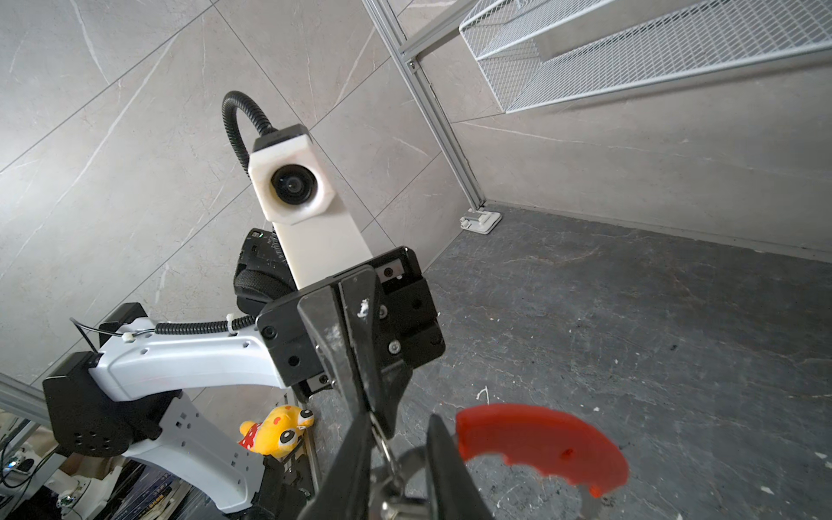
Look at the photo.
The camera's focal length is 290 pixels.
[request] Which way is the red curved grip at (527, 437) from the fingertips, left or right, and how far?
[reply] 4.3 cm right.
